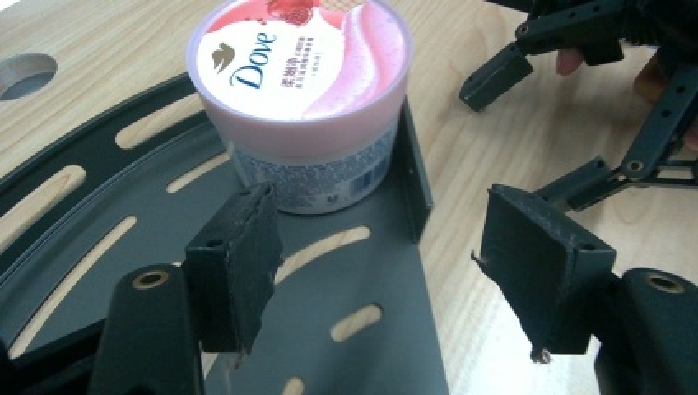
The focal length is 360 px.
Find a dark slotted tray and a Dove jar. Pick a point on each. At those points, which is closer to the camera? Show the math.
Dark slotted tray: pixel (367, 275), depth ≈ 17.2 cm
Dove jar: pixel (298, 61), depth ≈ 14.6 cm
Depths: 14.6 < 17.2
Closer to the camera: Dove jar
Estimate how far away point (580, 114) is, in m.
0.231
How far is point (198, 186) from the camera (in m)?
0.199
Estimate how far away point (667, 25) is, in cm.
15.1
